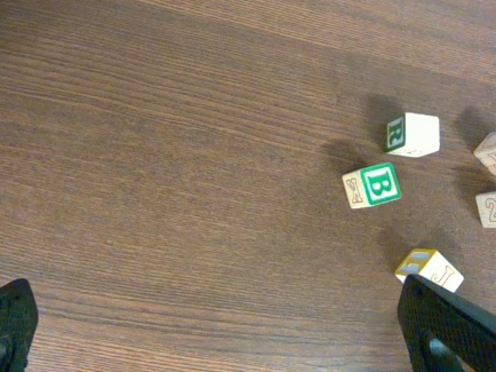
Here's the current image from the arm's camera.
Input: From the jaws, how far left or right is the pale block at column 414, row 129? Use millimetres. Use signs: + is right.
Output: 161
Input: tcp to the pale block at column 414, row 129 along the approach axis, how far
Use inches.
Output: 8.6
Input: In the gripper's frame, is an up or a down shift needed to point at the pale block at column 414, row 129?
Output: down
